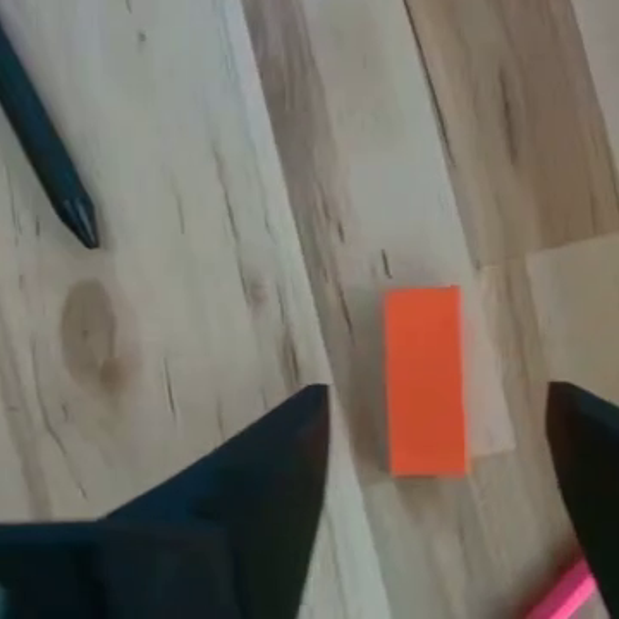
If the image were rotated by two quarter turns, would the black pen near (24, 117) sit on the left or right?
a: left
b: right

b

If the photo is flipped horizontally, on which side of the orange-red eraser near (429, 404) would the black pen near (24, 117) appear: left or right?
a: right
b: left

a

